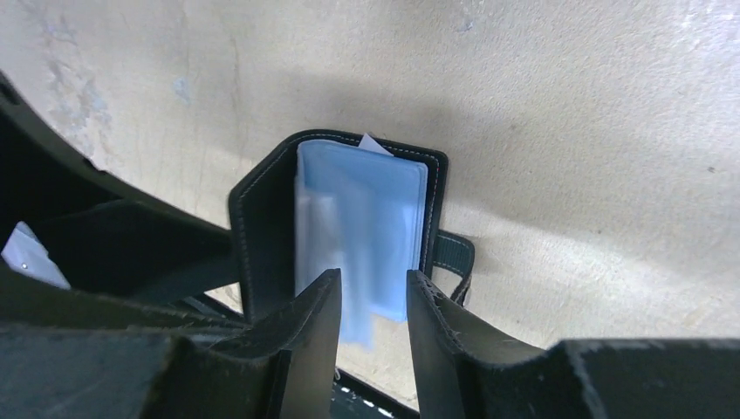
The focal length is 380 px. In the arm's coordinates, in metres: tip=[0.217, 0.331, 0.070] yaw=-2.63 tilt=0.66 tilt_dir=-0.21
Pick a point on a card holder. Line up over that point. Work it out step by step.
Card holder: at (263, 195)
Going straight down, the gripper lands at: (421, 235)
Error right in the image ≈ -0.054 m
Error up in the image ≈ 0.026 m
Image right, in the arm's axes = (cos(yaw), sin(yaw)) = (cos(-2.63), sin(-2.63)) = (-0.872, -0.490)
Image up, in the arm's axes = (-sin(yaw), cos(yaw)) = (0.490, -0.872)
Move = error right × image right + error up × image up = -0.054 × (-0.872, -0.490) + 0.026 × (0.490, -0.872) = (0.060, 0.004) m
New position = tip + move = (0.217, 0.331) + (0.060, 0.004) = (0.277, 0.335) m
Distance to move = √(0.060² + 0.004²) = 0.060 m
Lined up before moving (within 0.02 m)? 0.060 ≥ 0.02, so no
